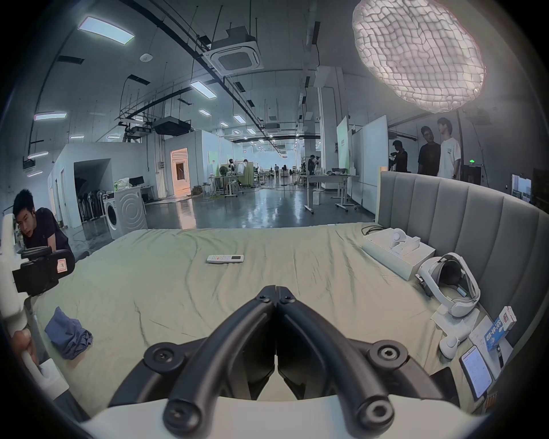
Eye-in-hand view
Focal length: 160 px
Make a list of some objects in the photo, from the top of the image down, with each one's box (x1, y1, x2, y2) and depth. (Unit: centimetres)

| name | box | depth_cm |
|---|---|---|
| ceiling air conditioner | [152, 116, 194, 136] | 512.4 |
| ceiling air conditioner | [264, 123, 281, 135] | 665.3 |
| white desk | [258, 171, 270, 185] | 680.2 |
| white desk | [209, 174, 242, 197] | 639.6 |
| white desk | [304, 175, 359, 214] | 313.0 |
| white desk | [138, 184, 155, 201] | 591.2 |
| white box | [362, 228, 435, 281] | 57.6 |
| white VR controller | [390, 228, 420, 256] | 49.5 |
| white remote control | [207, 255, 244, 264] | 65.4 |

